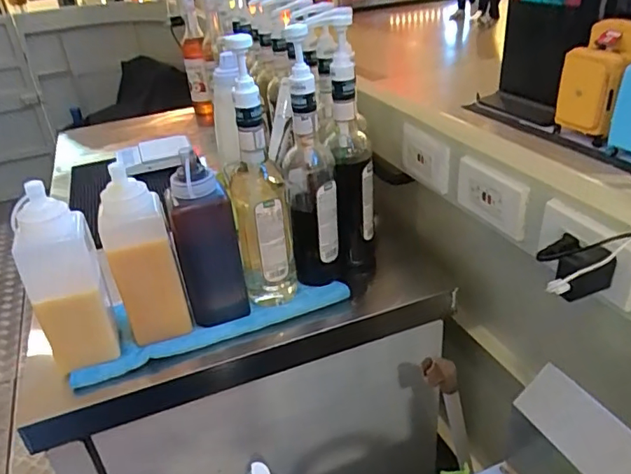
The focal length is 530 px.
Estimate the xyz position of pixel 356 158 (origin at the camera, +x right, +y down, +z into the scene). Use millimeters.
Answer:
(60, -113, 764)

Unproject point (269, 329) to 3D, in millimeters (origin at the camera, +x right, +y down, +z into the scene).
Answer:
(-64, 130, 743)

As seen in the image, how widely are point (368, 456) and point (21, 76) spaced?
7.731ft

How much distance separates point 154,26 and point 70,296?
2156 millimetres

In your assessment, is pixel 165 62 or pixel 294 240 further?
pixel 165 62

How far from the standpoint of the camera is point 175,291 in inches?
27.63

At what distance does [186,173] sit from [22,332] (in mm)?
1768

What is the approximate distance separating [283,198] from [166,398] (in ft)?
1.003

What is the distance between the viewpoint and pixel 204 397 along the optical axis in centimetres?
71.4

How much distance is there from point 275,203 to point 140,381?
28.8 centimetres

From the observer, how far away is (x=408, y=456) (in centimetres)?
98.1

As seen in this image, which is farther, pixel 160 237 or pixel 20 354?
pixel 20 354

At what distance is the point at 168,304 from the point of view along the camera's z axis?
0.710 meters

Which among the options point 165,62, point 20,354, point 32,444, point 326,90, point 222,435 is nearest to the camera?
point 32,444

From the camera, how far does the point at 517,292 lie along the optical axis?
2.854 feet

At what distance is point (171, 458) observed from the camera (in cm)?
74.5

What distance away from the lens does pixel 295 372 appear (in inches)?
29.64

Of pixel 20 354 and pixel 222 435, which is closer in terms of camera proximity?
pixel 222 435

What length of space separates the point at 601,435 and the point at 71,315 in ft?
1.929

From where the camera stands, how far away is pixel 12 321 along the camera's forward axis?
211.5 cm

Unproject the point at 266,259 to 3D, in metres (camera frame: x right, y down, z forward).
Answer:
(-0.068, 0.032, 0.737)

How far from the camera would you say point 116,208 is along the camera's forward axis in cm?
64.3

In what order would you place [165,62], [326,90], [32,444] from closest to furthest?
[32,444] < [326,90] < [165,62]
